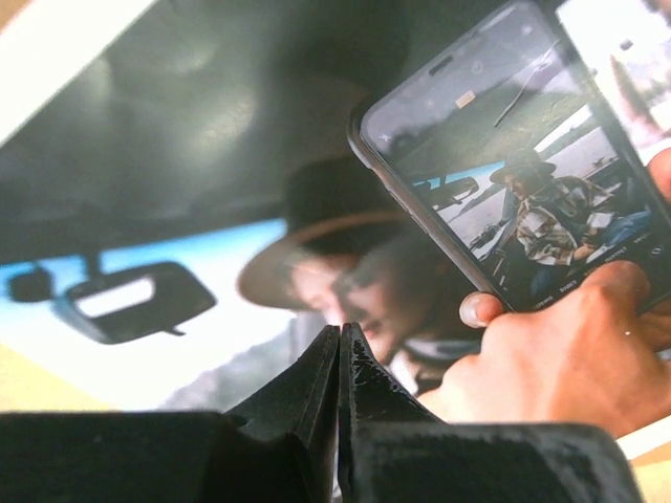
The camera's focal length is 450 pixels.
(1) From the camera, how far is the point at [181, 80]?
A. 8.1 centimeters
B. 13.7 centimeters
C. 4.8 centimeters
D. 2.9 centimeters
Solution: B.
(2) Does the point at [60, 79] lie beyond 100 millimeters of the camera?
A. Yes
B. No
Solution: A.
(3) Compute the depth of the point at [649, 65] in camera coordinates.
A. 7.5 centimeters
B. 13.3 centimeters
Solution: B.
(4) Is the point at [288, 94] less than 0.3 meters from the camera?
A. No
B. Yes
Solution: B.
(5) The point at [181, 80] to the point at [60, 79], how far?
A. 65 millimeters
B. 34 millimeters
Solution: B.
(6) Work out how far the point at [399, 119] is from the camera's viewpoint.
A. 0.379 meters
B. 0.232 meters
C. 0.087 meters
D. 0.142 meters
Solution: D.
